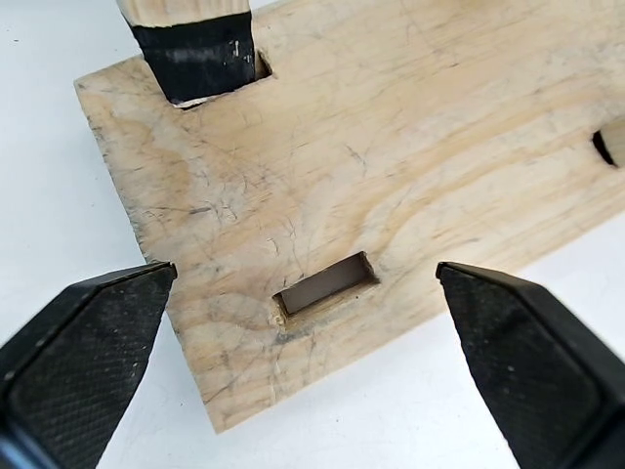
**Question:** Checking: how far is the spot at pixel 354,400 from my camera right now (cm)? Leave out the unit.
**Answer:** 11.8

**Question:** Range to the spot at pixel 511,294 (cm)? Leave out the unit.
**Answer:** 6.5

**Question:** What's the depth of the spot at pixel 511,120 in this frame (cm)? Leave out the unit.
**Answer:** 12.0

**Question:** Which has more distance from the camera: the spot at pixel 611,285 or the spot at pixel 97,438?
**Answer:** spot at pixel 611,285

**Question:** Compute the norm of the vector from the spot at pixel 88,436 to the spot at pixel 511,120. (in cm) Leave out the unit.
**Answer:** 16.8

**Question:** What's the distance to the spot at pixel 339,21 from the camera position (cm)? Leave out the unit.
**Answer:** 12.0

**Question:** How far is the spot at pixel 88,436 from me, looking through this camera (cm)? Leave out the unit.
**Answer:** 6.1

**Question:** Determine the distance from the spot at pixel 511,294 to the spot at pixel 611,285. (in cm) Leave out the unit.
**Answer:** 11.3

